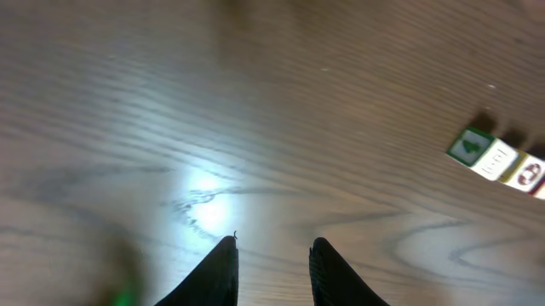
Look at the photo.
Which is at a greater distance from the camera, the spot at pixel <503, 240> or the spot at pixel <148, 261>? spot at pixel <503, 240>
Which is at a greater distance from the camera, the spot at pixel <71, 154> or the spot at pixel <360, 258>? spot at pixel <360, 258>
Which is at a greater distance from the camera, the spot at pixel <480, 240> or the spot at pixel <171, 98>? spot at pixel <480, 240>
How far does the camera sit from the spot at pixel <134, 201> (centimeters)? 20.4
